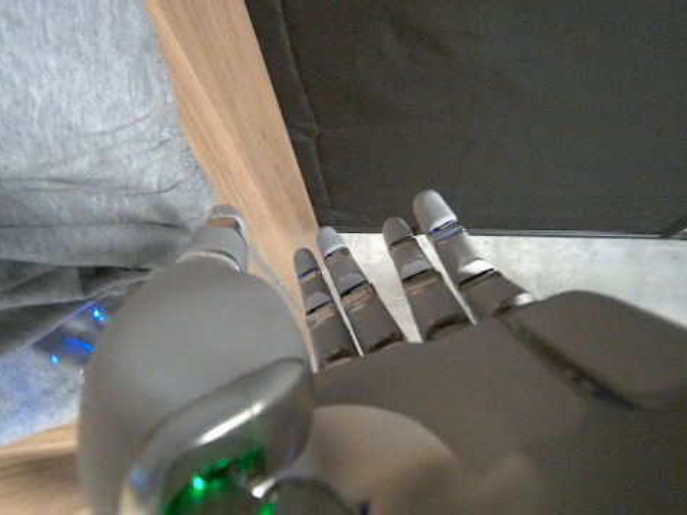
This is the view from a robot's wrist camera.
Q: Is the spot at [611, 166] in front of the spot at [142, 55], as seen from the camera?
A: No
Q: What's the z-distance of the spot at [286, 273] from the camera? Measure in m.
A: 0.669 m
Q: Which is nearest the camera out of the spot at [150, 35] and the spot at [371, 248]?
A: The spot at [150, 35]
